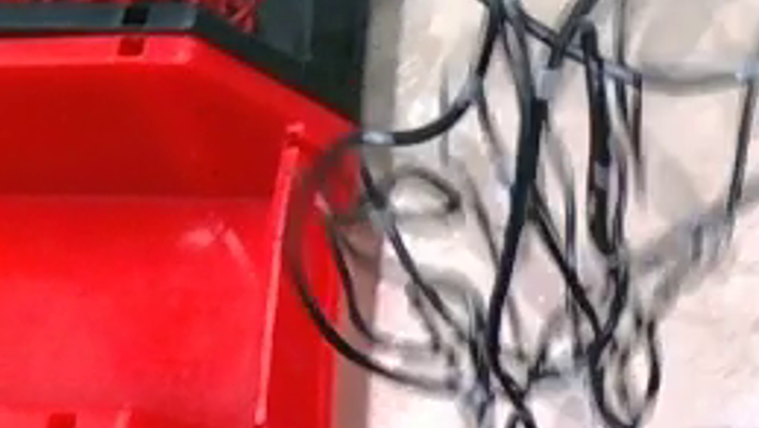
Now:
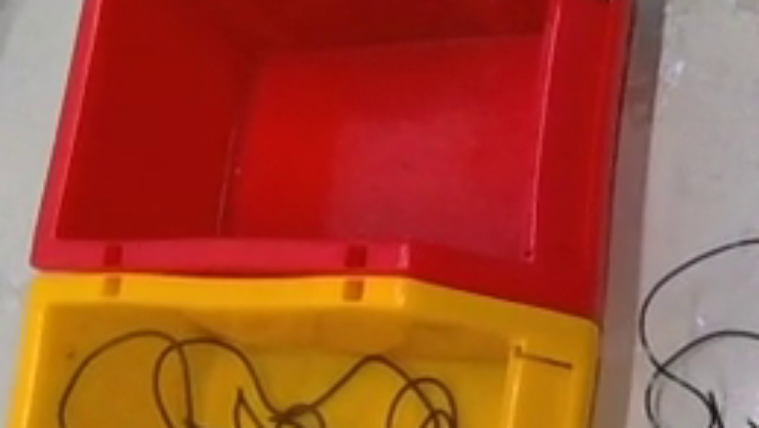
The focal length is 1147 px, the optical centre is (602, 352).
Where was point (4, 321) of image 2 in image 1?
out of view
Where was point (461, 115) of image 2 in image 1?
[160, 277]
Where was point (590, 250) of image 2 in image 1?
[323, 425]
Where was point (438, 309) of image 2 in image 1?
out of view
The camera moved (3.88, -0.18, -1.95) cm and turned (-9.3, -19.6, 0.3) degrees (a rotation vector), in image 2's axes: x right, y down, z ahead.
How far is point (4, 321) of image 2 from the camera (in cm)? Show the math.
Match in image 1: out of view, so can't triangulate
Estimated depth ≈ 47.3 cm
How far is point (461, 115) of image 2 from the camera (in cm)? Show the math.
Match in image 1: (160, 277)
Lens distortion: small
Corrected for the turn = (160, 277) rotated by (9.3, 19.6, -0.3) degrees = (567, 97)
Parallax in x = 567 − 461 = 106 px
Pixels from centre = 567 − 602 = -35 px
Depth = (focal length × move right − pixels from centre × move ahead) / parallax = (1147 × 3.88 − (-35) × (-1.95)) / 106 = (4450.36 − 68.25) / 106 = 4382.11 / 106 = 41.3 cm
